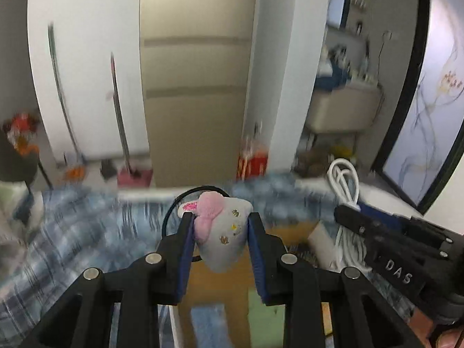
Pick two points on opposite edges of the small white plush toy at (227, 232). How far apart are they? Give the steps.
Actual size ≈ 4.1 cm
Endpoints: (205, 192), (240, 255)
Size in pixels = √((240 - 205)² + (255 - 192)²) = 72 px
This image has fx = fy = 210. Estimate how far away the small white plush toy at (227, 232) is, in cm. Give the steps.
Depth = focal length × actual size / size in pixels = 210 × 4.1 / 72 = 12.0 cm
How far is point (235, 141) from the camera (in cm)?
121.2
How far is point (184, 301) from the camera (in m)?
0.236
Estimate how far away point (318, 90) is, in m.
1.265
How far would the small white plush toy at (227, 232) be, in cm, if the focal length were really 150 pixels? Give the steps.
Depth = focal length × actual size / size in pixels = 150 × 4.1 / 72 = 8.5 cm
